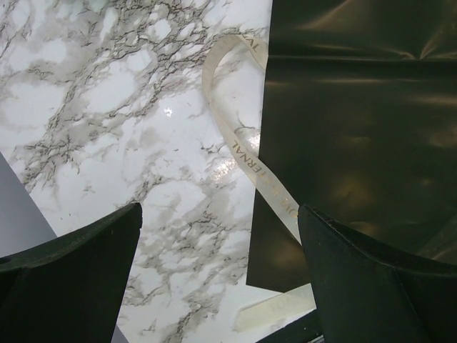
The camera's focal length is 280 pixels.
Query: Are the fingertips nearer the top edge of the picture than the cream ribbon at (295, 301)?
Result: Yes.
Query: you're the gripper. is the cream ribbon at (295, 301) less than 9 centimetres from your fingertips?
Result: No.
